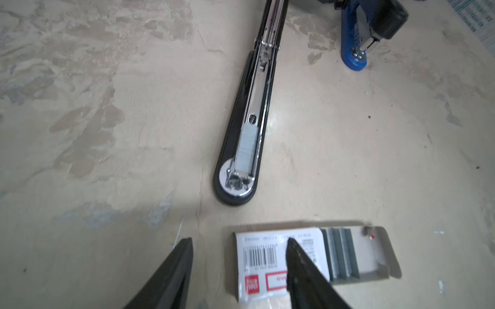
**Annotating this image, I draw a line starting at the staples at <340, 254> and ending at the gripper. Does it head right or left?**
left

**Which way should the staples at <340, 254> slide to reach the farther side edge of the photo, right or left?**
left

